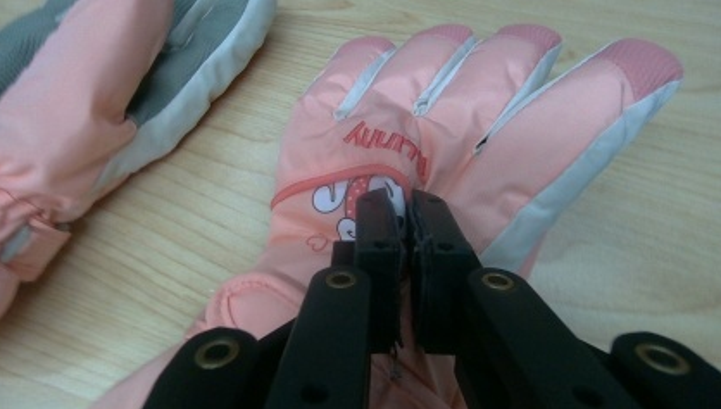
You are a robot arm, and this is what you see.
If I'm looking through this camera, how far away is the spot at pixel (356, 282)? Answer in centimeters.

7.1

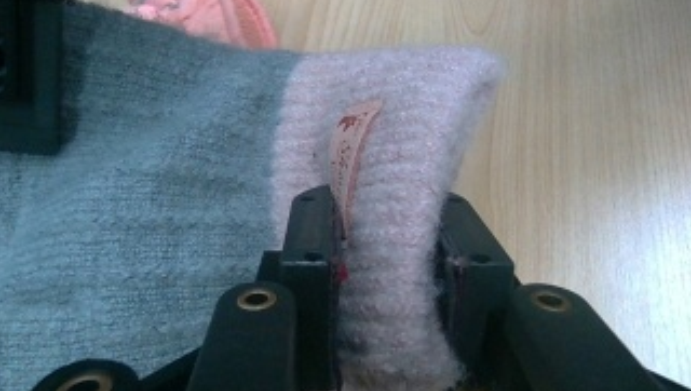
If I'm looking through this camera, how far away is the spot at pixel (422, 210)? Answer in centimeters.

9.2

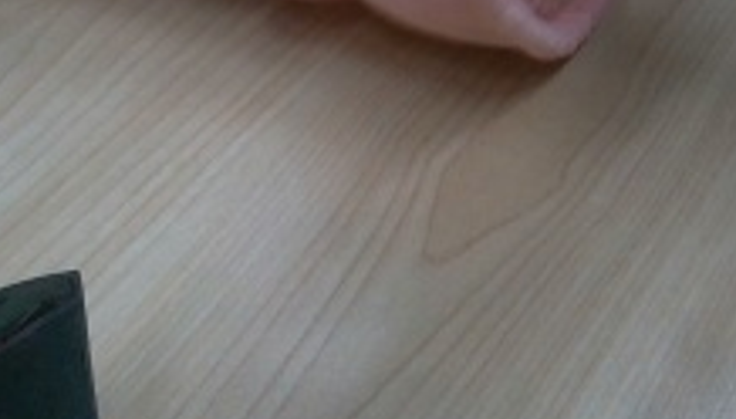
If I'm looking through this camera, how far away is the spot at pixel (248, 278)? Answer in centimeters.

14.3

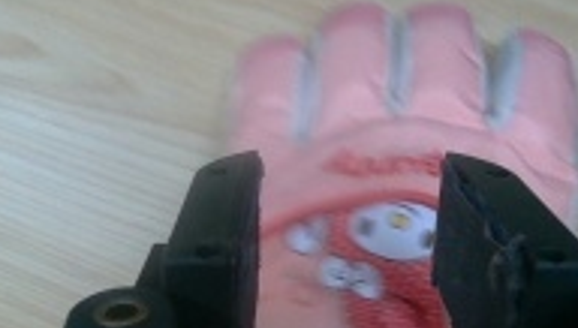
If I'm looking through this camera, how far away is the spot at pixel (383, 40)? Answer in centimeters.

20.9

